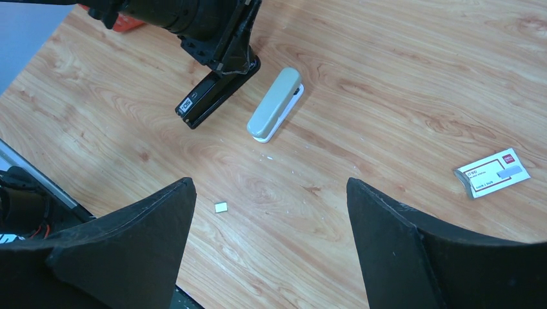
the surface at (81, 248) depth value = 6.2 cm
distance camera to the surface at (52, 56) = 52.4 cm
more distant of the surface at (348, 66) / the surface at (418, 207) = the surface at (348, 66)
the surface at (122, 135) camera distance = 44.7 cm
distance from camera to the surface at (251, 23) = 33.3 cm
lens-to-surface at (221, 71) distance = 34.2 cm
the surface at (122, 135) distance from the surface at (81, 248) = 43.7 cm
